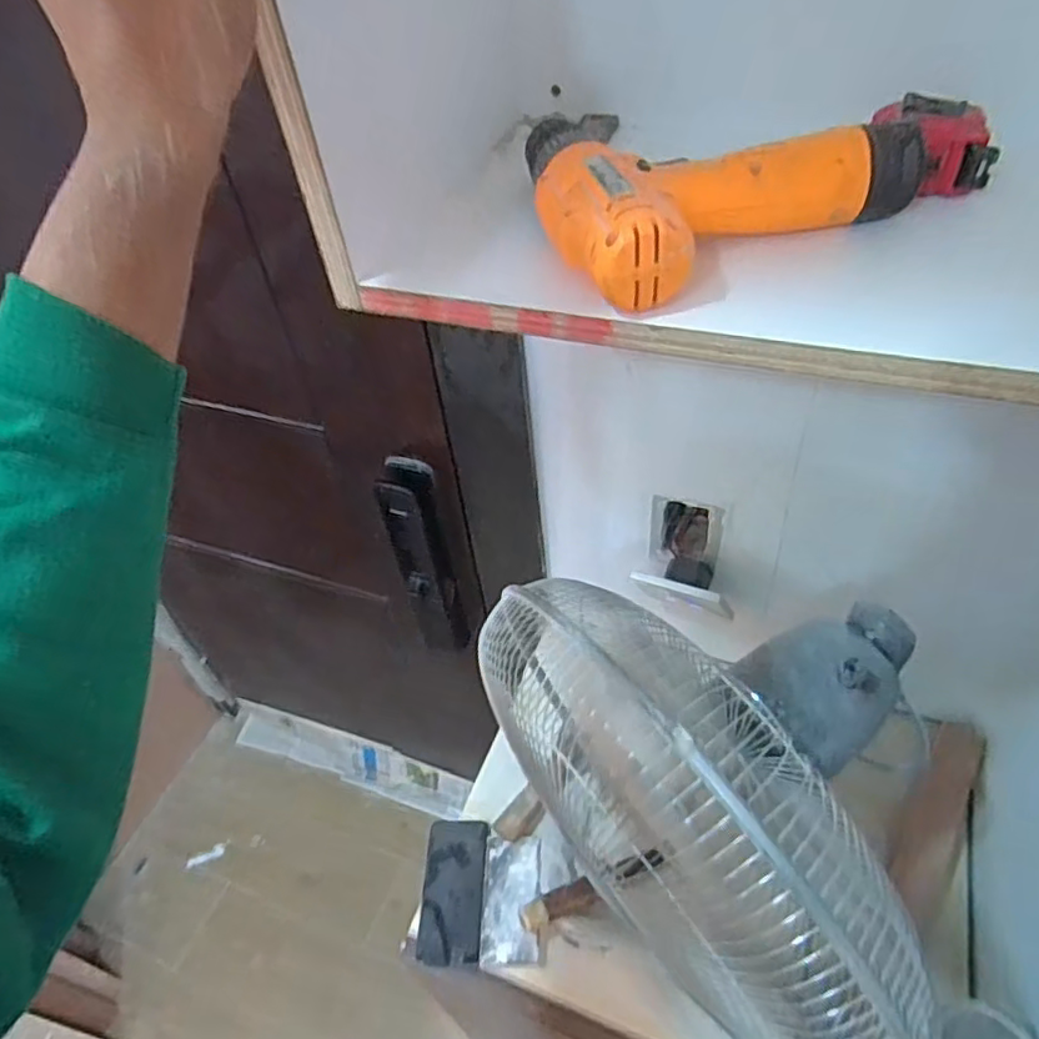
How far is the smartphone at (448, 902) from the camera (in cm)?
85.8
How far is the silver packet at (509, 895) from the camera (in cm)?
82.7
